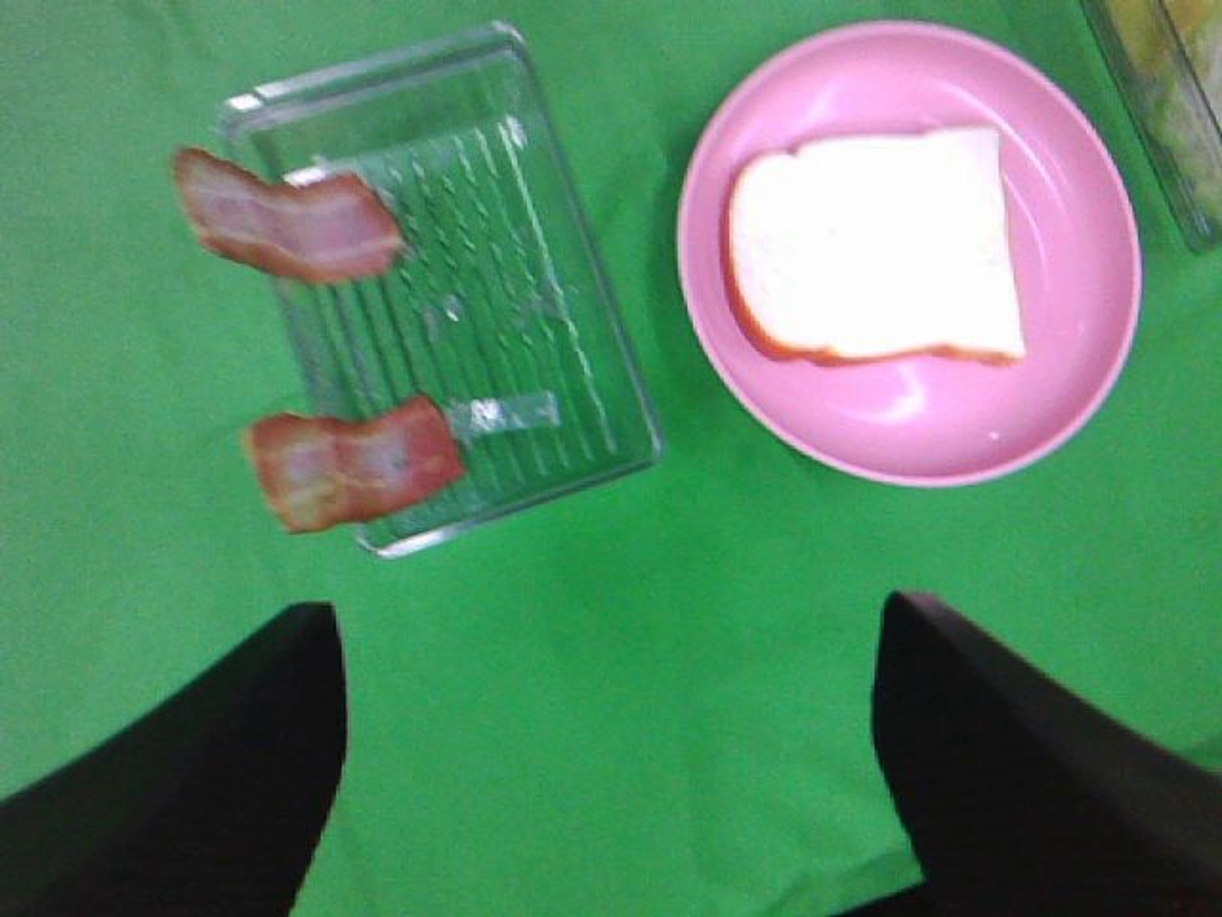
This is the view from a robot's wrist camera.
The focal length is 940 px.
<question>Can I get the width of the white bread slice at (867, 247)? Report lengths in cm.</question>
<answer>13.0 cm</answer>
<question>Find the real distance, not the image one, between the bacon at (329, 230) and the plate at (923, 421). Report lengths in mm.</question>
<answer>293 mm</answer>
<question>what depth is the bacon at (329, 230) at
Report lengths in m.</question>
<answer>0.442 m</answer>
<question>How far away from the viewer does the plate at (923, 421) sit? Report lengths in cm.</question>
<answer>44.7 cm</answer>
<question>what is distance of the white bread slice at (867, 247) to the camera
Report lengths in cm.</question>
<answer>43.8 cm</answer>
